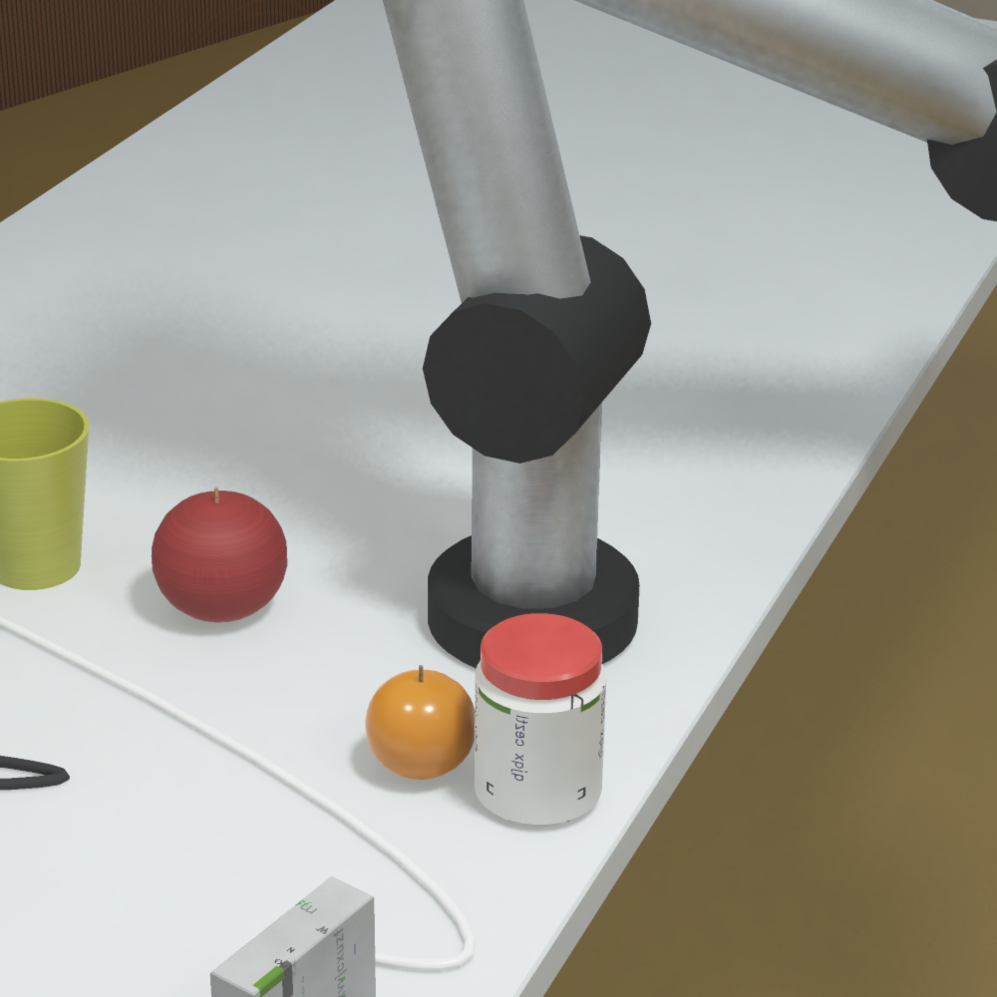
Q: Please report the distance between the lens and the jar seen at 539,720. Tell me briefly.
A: 1.36 m.
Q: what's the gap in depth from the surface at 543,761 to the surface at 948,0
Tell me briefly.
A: The surface at 948,0 is 3.13 m farther back.
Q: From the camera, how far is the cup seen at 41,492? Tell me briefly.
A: It's 1.56 m away.
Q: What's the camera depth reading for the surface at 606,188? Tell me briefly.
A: Roughly 2.16 m from the viewpoint.
